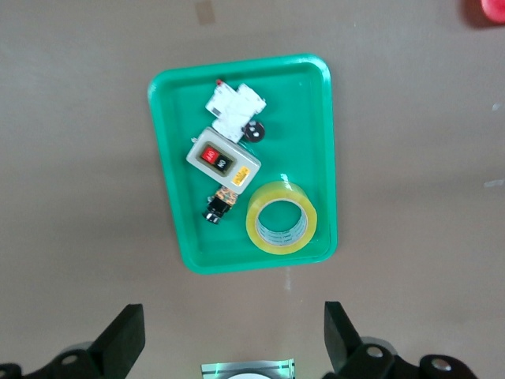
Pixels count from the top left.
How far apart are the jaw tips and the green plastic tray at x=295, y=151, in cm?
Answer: 35.9
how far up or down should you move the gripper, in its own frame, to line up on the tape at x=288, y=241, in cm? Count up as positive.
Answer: -4.6
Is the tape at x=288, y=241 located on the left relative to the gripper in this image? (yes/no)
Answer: No.
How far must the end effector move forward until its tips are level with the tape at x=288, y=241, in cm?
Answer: 33.2
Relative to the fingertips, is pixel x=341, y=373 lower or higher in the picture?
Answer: Lower.
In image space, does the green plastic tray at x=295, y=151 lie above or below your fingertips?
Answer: Above.
